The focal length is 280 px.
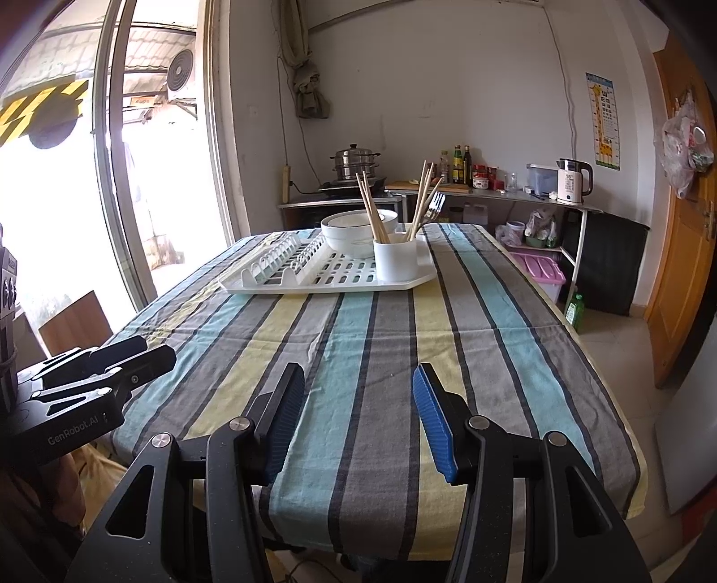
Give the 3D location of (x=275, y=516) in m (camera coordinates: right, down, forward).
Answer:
(-0.057, 0.150, 0.143)

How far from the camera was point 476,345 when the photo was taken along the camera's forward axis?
11.29 inches

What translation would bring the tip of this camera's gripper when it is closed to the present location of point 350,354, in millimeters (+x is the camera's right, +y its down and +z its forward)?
(-8, 22, 166)

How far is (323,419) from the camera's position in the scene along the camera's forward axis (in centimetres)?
22.1

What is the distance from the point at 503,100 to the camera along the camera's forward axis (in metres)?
1.201

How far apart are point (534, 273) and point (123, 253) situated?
193.9cm

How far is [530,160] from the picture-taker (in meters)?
1.314

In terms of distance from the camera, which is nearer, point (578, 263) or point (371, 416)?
point (371, 416)

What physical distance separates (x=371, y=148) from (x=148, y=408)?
6.125 feet

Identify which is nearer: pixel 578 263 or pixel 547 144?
pixel 578 263

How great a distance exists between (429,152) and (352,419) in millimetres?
1756

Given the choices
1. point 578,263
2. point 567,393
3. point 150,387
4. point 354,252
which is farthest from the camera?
point 578,263

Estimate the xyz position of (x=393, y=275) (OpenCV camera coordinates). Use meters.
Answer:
(0.056, -0.039, 0.413)

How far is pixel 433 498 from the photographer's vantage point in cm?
14.6

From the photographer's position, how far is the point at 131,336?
1.190ft

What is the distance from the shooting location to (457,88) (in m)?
1.272

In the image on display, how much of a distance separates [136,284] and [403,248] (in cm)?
110.4

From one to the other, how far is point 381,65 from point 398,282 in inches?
70.89

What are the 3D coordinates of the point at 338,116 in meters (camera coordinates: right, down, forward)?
(-0.128, -1.277, 1.602)

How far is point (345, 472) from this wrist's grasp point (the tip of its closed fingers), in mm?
99

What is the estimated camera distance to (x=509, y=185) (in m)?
1.354

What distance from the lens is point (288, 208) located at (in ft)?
5.222

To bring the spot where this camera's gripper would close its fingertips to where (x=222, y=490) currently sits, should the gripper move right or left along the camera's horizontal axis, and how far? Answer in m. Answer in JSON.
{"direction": "left", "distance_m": 0.032}

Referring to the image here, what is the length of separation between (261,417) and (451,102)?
1908 mm

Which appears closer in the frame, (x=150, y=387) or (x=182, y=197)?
(x=150, y=387)

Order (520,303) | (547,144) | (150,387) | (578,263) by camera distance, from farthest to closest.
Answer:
1. (547,144)
2. (578,263)
3. (520,303)
4. (150,387)

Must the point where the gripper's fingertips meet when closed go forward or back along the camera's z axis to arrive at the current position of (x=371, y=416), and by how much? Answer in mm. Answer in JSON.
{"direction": "forward", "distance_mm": 91}
